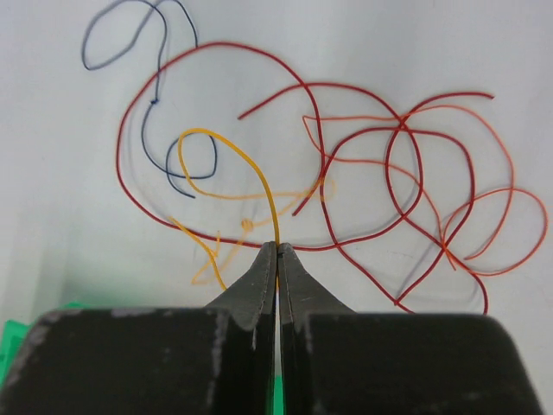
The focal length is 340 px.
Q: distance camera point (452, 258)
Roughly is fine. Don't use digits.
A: Thirteen inches.
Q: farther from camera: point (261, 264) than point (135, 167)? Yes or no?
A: No.
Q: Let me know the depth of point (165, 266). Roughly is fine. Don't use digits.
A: Fourteen inches.
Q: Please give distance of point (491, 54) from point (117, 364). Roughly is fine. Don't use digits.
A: Fifteen inches.
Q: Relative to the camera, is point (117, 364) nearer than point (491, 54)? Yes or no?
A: Yes.
